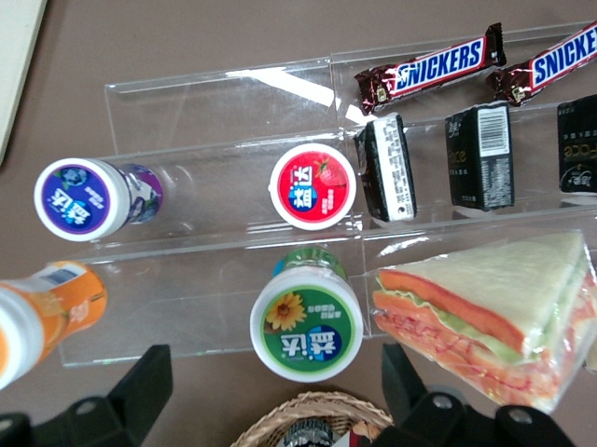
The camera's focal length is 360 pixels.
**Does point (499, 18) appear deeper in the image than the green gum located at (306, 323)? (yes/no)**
Yes

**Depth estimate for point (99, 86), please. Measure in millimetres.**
Approximately 386 mm

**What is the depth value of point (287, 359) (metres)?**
Approximately 0.176 m

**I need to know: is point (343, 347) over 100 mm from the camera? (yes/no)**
Yes

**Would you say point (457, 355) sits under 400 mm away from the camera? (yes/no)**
Yes

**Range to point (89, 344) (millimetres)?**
Approximately 263 mm

